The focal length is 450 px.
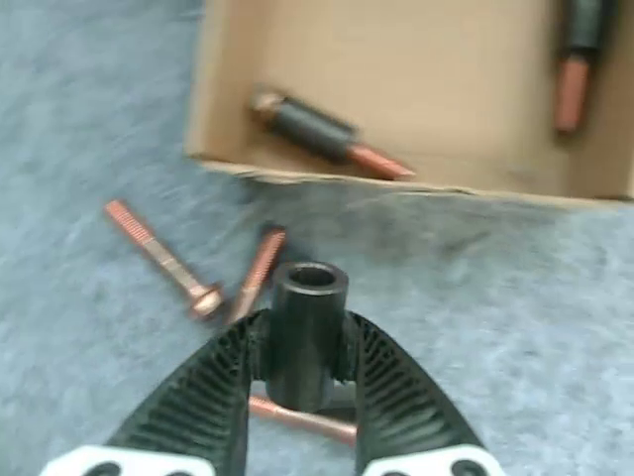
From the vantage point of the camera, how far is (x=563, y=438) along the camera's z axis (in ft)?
0.63

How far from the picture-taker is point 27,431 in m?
0.23

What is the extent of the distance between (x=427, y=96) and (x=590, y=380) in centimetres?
13.9

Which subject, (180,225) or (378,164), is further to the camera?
(180,225)

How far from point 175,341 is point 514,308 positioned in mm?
157

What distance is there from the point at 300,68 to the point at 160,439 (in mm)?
167

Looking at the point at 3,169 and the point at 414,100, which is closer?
the point at 414,100

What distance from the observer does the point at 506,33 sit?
0.625 feet

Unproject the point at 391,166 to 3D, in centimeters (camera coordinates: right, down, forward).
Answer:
(2.7, -3.1, 19.1)

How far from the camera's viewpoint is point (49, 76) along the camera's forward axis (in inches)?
8.84

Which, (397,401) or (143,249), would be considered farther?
(143,249)

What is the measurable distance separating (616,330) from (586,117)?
89 mm

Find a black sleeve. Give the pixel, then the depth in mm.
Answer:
(310, 294), 107 mm

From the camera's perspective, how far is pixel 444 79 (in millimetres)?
194

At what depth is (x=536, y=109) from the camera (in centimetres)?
18.9

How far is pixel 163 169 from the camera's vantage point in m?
0.22

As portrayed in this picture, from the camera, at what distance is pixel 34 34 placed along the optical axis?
0.23 metres

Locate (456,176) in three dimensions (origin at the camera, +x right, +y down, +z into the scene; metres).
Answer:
(0.055, -0.027, 0.194)
